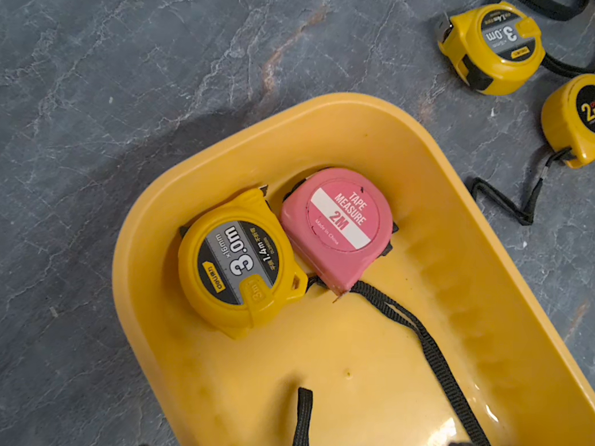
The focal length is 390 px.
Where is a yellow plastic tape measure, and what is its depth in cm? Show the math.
Location: (241, 275)
Endpoints: (207, 212), (266, 321)
Size in pixels = √((266 − 207)² + (321 − 212)²) = 124 px
True size ≈ 5.9 cm
Distance = focal length × true size ÷ size in pixels = 390 × 5.9 ÷ 124 = 18.6 cm
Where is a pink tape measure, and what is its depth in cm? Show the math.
Location: (336, 213)
Endpoints: (302, 183), (373, 260)
Size in pixels = √((373 − 302)² + (260 − 183)²) = 105 px
True size ≈ 5.7 cm
Distance = focal length × true size ÷ size in pixels = 390 × 5.7 ÷ 105 = 21.2 cm
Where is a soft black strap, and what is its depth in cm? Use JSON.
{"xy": [393, 311], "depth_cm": 23.2}
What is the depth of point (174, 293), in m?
0.21
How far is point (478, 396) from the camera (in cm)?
23.2
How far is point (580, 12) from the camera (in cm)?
32.5
